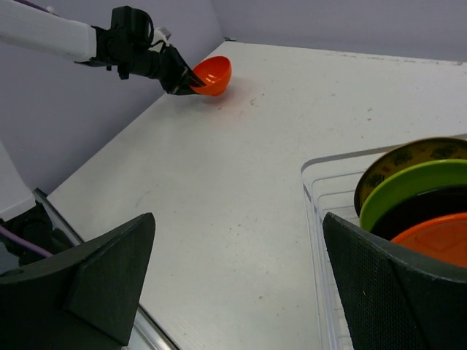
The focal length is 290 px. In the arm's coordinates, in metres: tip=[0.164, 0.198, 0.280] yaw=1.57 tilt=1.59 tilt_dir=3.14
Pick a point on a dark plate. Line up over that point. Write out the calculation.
Dark plate: at (443, 200)
Where the gripper would land: (307, 334)
Gap right in the picture ≈ 0.151 m
Gap up in the picture ≈ 0.070 m
Picture right, in the arm's axes = (cos(yaw), sin(yaw)) = (cos(1.57), sin(1.57)) = (0.001, 1.000)
Picture up, in the arm's axes = (-sin(yaw), cos(yaw)) = (-1.000, 0.001)
Move = gap right × picture right + gap up × picture up = 0.151 × (0.001, 1.000) + 0.070 × (-1.000, 0.001) = (-0.070, 0.151) m
New position = tip + move = (0.164, 0.198) + (-0.070, 0.151) = (0.094, 0.349) m
Distance to move = √((-0.070)² + 0.151²) = 0.166 m
Already lined up (within 0.02 m)? 0.166 ≥ 0.02, so no
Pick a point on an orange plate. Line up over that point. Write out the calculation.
Orange plate: at (440, 237)
Where the gripper would land: (307, 334)
Gap right in the picture ≈ 0.143 m
Gap up in the picture ≈ 0.047 m
Picture right, in the arm's axes = (cos(yaw), sin(yaw)) = (cos(1.57), sin(1.57)) = (0.001, 1.000)
Picture up, in the arm's axes = (-sin(yaw), cos(yaw)) = (-1.000, 0.001)
Move = gap right × picture right + gap up × picture up = 0.143 × (0.001, 1.000) + 0.047 × (-1.000, 0.001) = (-0.047, 0.143) m
New position = tip + move = (0.164, 0.198) + (-0.047, 0.143) = (0.117, 0.341) m
Distance to move = √((-0.047)² + 0.143²) = 0.151 m
Already lined up (within 0.02 m)? 0.151 ≥ 0.02, so no
